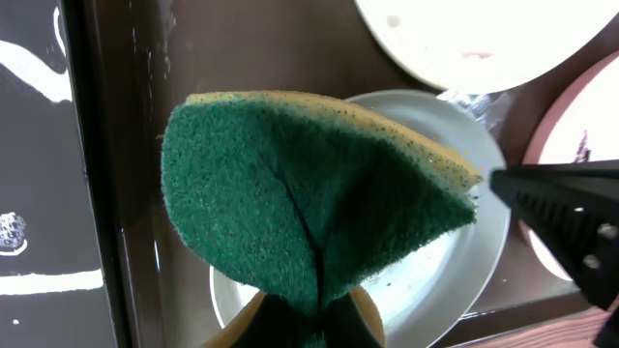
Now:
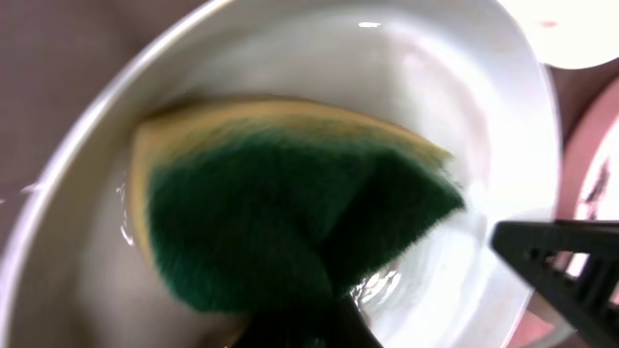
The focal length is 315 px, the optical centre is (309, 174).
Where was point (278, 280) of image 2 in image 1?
moved
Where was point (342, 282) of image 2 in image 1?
on the gripper
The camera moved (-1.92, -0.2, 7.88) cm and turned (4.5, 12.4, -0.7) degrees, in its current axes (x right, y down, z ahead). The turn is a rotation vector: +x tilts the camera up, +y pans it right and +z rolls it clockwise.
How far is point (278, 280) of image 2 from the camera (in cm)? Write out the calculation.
Match in image 1: it moved, so can't triangulate
Depth ~ 7.7 cm
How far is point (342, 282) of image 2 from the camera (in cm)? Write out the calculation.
Match in image 1: it moves with the camera, so can't triangulate
Depth ~ 8.4 cm
